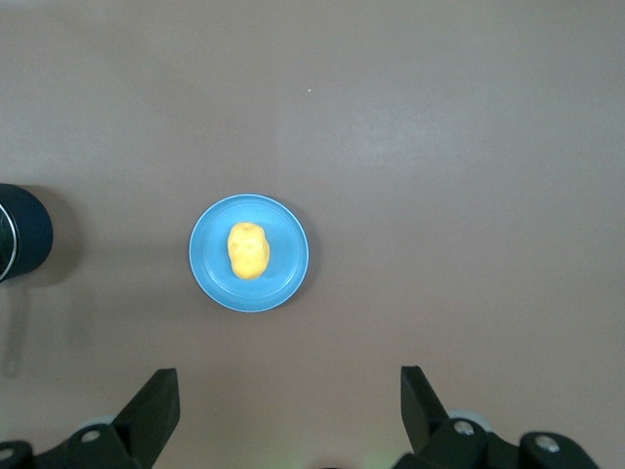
The distance between the lens and the potato seen at (248,250) is 23 in.
The z-distance from the camera to the surface at (20,270) is 23 in.
By my estimate, the surface at (197,196) is 25 in from the camera.
Measured point to point, the surface at (15,69) and the potato seen at (248,250) are 19 in apart.
The surface at (244,19) has a depth from the camera of 23 in.
Seen from the camera, the surface at (120,149) lies at a depth of 24 in.
The surface at (55,186) sits 25 in from the camera.
From the viewpoint of this photo, the surface at (62,291) is 26 in away.
